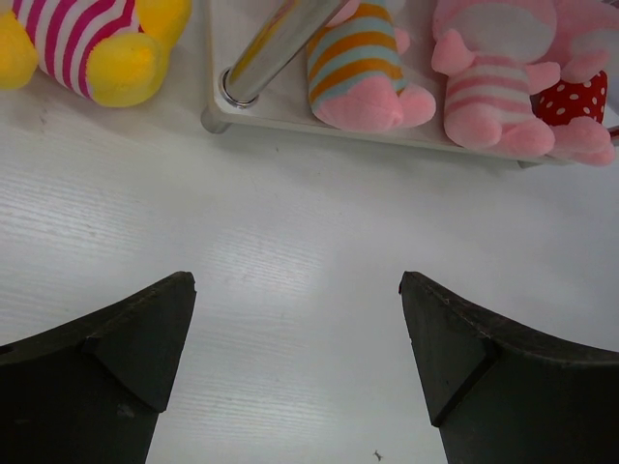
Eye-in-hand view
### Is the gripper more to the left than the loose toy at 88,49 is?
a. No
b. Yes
a.

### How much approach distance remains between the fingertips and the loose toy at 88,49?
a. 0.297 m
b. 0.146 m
b.

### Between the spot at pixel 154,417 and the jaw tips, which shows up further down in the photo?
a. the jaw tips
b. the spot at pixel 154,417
b.

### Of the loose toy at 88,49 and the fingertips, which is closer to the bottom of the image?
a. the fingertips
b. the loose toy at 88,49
a.

